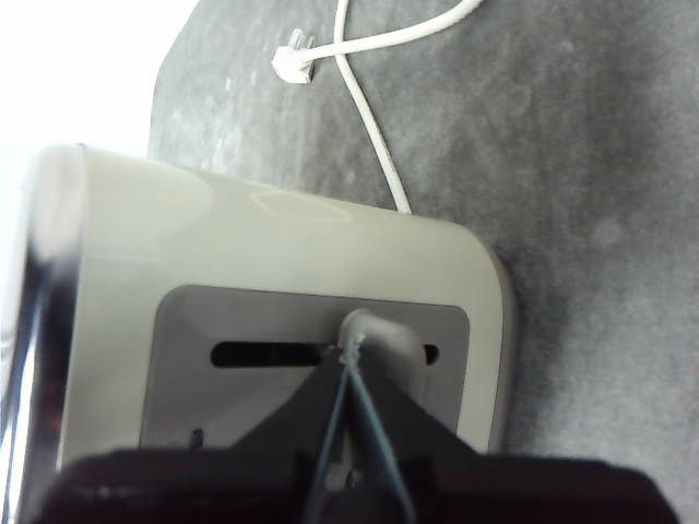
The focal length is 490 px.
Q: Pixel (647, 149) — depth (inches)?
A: It's 7.3 inches away.
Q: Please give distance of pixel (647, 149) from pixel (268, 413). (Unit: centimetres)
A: About 16.4 centimetres apart.
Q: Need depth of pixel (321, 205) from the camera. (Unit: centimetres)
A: Pixel (321, 205) sits about 17.1 centimetres away.
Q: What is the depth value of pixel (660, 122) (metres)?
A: About 0.181 metres.
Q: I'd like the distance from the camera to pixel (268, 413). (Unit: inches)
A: Estimated at 5.5 inches.
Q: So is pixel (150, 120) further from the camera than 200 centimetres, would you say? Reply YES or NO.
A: NO
